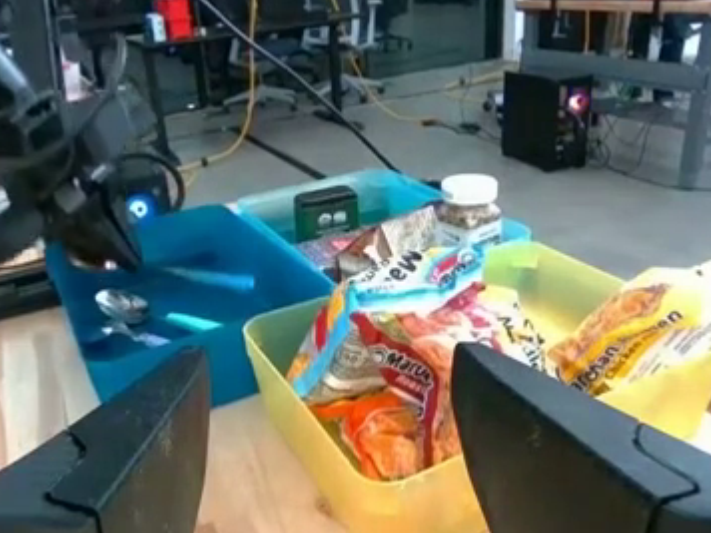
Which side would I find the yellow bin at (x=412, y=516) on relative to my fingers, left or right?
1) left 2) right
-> 2) right
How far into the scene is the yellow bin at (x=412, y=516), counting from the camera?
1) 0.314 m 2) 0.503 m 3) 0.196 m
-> 1) 0.314 m
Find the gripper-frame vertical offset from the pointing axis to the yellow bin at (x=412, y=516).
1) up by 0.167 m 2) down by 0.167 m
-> 2) down by 0.167 m
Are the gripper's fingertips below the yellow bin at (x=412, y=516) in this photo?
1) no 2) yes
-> 1) no
